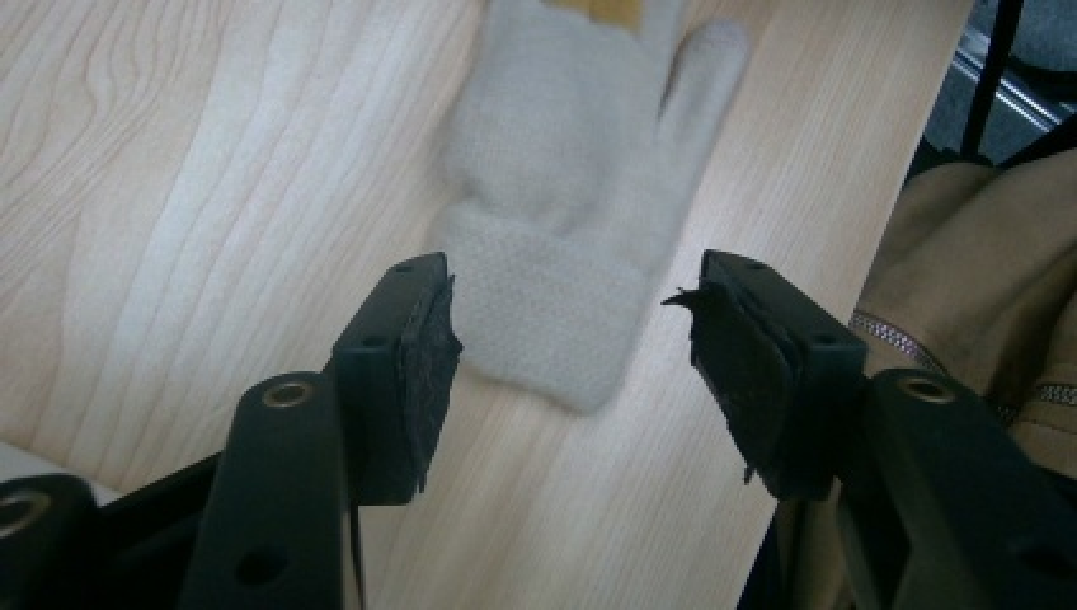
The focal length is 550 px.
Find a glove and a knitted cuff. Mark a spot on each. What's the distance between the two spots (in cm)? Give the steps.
Glove: at (585, 123), depth ≈ 18.2 cm
Knitted cuff: at (552, 298), depth ≈ 18.3 cm
Offset across the image ≈ 5.9 cm
Depth offset = 18.3 - 18.2 = 0.1 cm
Straight-line distance = √(offset across the image² + depth offset²) = √(5.9² + 0.1²) = 5.9 cm
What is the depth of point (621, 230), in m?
0.193
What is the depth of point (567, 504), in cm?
19.0
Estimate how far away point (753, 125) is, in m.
0.220
